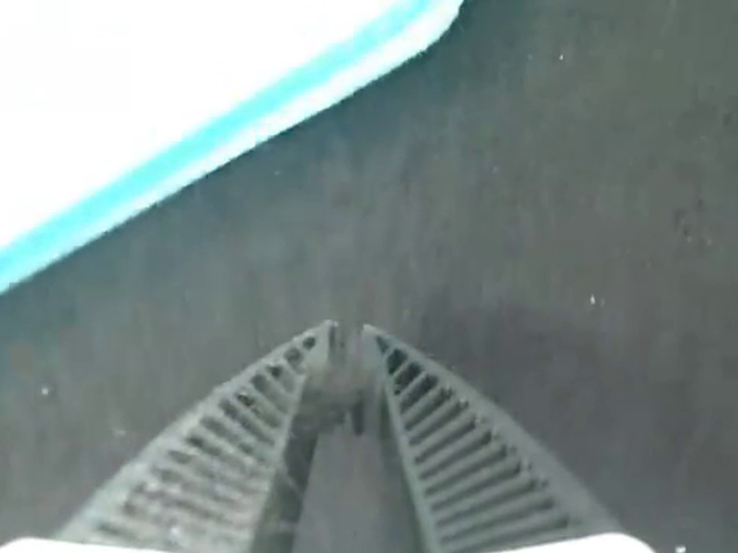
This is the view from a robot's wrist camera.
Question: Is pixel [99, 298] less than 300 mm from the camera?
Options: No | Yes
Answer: Yes

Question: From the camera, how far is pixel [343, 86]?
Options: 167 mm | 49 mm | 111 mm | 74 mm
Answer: 167 mm

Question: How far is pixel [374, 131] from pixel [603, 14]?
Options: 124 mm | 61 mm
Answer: 61 mm

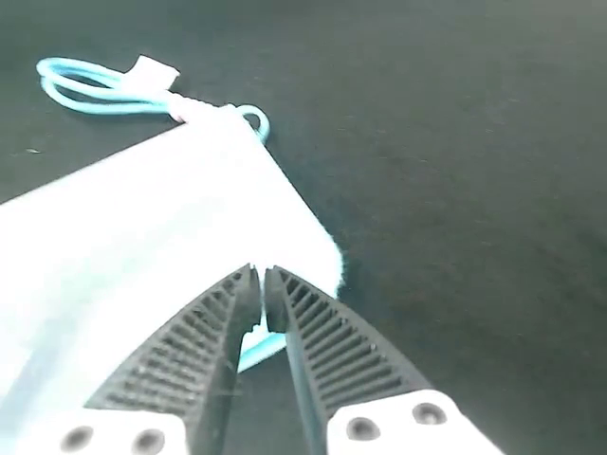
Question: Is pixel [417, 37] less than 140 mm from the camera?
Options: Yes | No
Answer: No

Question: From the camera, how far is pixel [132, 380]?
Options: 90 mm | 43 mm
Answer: 90 mm

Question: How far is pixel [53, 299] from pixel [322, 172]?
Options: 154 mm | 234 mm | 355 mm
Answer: 154 mm

